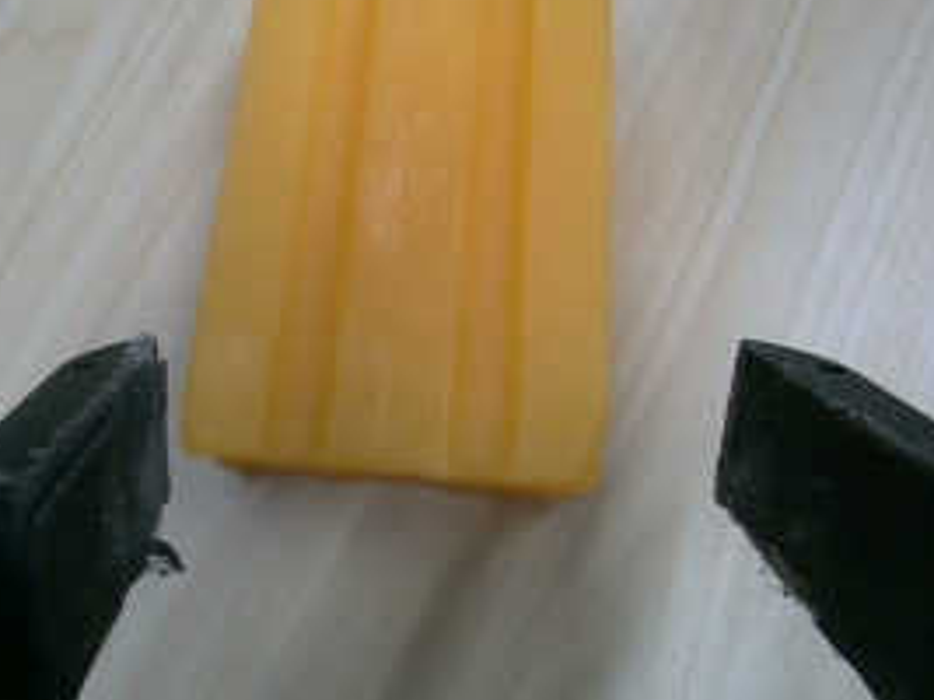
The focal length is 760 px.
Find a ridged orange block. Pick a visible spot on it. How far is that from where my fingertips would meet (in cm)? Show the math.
Where the fingertips would meet: pixel (442, 386), depth: about 11.4 cm
Ridged orange block: pixel (400, 344), depth: about 13.1 cm
Forward = object depth - fingertip depth = 13.1 - 11.4 = 1.7 cm
Right of the fingertips: about -0.6 cm
Down from the fingertips: about -0.6 cm
Distance = sqrt(forward^2 + right^2 + down^2) = sqrt(1.7^2 + (-0.6)^2 + (-0.6)^2) = 1.9 cm
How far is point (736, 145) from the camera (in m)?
0.169
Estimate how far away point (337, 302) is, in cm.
13.5
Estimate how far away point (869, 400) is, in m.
0.077
